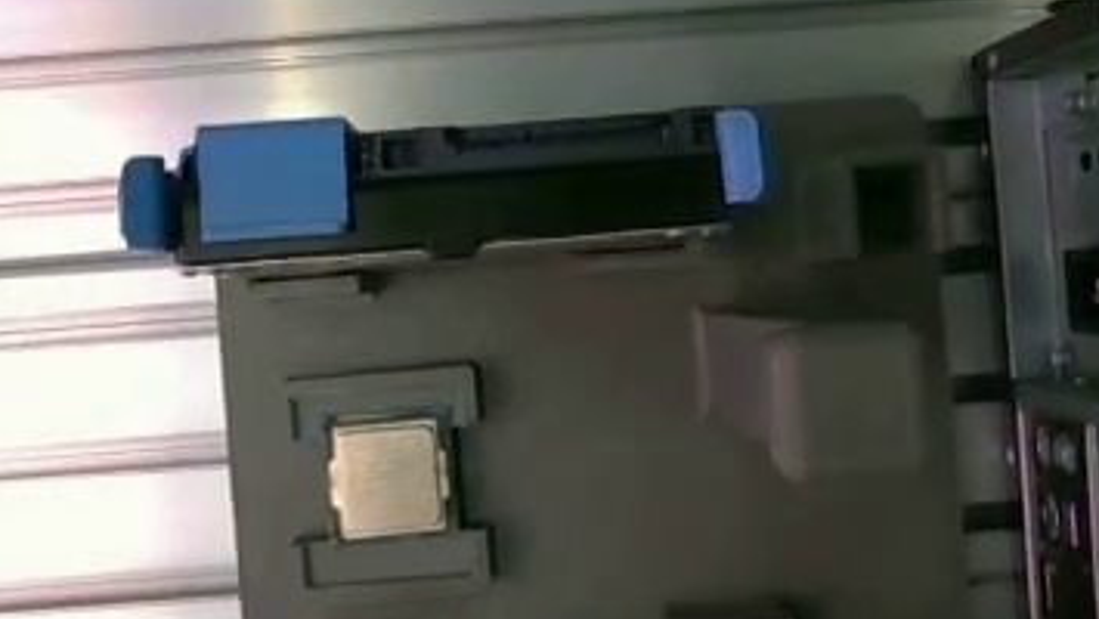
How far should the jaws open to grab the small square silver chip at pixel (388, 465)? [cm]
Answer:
about 3.4 cm
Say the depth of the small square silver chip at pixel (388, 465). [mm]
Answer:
about 354 mm
